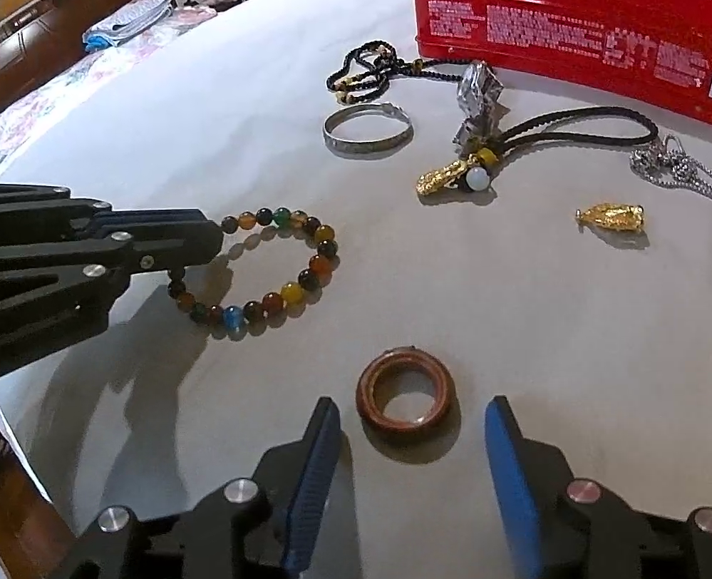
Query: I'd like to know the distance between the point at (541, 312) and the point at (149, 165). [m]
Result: 0.251
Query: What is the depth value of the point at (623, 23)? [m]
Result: 0.196
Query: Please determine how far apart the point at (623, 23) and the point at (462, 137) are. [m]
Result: 0.144
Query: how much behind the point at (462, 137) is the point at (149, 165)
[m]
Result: 0.059
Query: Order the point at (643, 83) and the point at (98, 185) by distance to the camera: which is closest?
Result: point at (643, 83)
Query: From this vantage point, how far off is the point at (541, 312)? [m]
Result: 0.142
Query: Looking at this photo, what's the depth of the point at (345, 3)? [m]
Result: 0.441
